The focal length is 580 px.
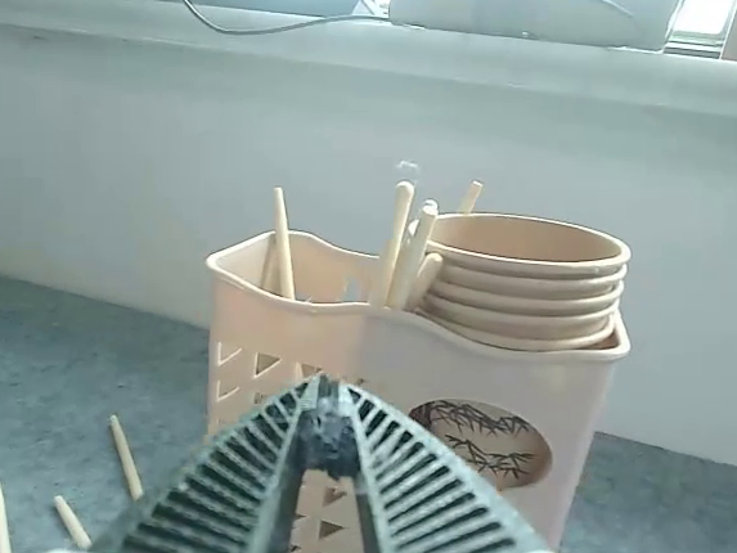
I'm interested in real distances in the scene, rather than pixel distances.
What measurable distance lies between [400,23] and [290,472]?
0.384 meters

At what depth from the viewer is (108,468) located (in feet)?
1.093

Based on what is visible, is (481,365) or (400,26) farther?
(400,26)

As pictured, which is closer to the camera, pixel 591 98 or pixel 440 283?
pixel 440 283

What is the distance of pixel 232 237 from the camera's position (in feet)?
1.741

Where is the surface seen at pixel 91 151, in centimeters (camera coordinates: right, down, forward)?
(-26.6, -12.1, 56.1)

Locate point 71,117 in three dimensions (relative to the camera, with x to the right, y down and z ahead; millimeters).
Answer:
(-285, -152, 560)

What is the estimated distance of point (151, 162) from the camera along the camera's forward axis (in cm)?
54.2

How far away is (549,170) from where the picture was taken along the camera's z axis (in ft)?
1.393

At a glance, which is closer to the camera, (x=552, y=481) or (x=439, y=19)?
(x=552, y=481)

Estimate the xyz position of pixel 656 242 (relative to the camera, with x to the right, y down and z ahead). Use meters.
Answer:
(0.203, -0.024, 0.412)

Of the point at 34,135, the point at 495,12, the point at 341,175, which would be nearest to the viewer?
the point at 495,12

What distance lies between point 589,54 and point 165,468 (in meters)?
0.370

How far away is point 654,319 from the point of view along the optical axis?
42.5cm

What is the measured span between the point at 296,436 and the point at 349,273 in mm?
156

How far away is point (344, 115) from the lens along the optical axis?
0.469 metres

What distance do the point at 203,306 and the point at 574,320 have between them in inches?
17.44

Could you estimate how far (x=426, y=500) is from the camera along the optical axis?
3.59 inches

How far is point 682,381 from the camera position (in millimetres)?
428

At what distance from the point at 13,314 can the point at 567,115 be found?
1.605 ft

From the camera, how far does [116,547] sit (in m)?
0.078

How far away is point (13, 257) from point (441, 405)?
23.53 inches

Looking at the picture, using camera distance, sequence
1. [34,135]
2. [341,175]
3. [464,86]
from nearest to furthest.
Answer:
[464,86]
[341,175]
[34,135]
